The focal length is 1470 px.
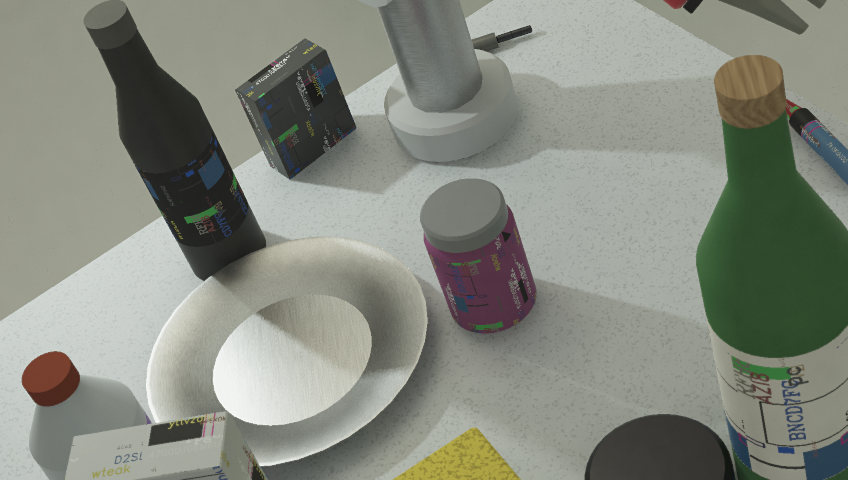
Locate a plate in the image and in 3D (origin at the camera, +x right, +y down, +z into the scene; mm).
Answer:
(292, 344), at (-92, 73, 1028)

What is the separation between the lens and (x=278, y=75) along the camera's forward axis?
1.12m

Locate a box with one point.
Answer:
(296, 108)

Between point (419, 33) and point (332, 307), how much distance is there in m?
0.21

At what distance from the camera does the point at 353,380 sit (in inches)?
38.96

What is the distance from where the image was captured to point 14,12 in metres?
2.78

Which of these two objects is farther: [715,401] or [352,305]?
[352,305]

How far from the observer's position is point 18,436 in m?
1.04

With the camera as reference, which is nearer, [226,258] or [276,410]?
[276,410]

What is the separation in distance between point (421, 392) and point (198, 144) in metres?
0.23

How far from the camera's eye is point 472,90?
110.9 cm

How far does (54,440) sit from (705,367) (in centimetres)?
39.9

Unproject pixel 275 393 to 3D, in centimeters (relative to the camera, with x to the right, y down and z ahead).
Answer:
(-10.1, 10.4, 100.0)

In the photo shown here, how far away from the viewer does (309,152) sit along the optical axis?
115.7 cm

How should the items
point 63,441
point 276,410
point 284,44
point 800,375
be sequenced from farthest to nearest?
point 284,44 → point 276,410 → point 63,441 → point 800,375

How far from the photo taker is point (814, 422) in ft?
2.51

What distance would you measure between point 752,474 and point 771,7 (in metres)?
0.26

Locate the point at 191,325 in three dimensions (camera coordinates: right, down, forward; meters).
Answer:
(-0.166, 0.061, 1.053)

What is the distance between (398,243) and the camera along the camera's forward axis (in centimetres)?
107.6
